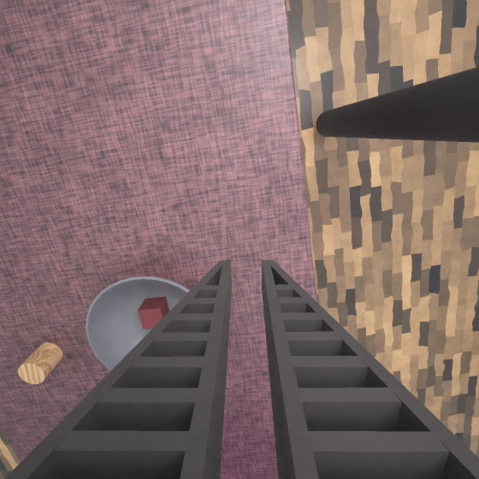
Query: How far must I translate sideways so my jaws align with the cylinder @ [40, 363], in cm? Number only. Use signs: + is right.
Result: -28.1
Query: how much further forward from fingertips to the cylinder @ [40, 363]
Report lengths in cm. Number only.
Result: 19.5
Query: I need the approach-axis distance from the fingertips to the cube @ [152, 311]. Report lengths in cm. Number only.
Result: 20.1
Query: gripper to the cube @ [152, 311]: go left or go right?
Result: left
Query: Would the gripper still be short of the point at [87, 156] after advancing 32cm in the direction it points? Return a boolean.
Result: false
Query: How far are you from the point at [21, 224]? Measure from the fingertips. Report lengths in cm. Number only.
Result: 37.9
